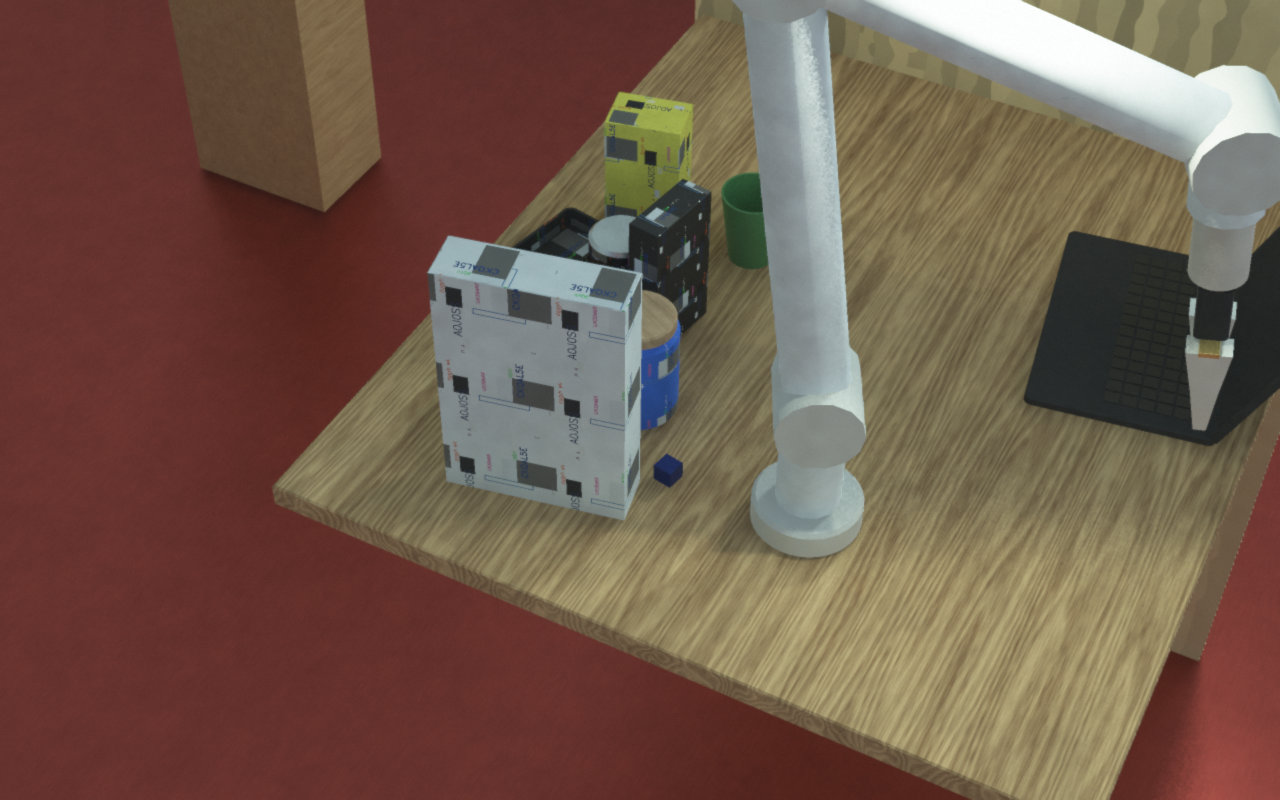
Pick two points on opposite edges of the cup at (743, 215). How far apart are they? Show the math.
Real span ≈ 11.1 cm
Opposite edges: (739, 174), (749, 268)
Apparent span = √((749 - 739)² + (268 - 174)²) = 95 px
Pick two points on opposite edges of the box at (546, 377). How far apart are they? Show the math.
Real span ≈ 20.4 cm
Opposite edges: (437, 376), (640, 379)
Apparent span = √((640 - 437)² + (379 - 376)²) = 203 px
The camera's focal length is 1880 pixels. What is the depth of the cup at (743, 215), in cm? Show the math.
Depth = focal length × real span / apparent span = 1880 × 11.1 / 95 = 219.7 cm
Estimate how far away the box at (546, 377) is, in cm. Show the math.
Depth = focal length × real span / apparent span = 1880 × 20.4 / 203 = 188.9 cm
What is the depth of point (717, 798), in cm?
276.5
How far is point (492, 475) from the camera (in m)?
1.95
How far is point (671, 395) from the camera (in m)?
2.01
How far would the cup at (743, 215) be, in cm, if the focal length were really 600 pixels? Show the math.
Depth = focal length × real span / apparent span = 600 × 11.1 / 95 = 70.1 cm
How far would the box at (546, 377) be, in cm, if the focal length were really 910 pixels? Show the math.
Depth = focal length × real span / apparent span = 910 × 20.4 / 203 = 91.4 cm
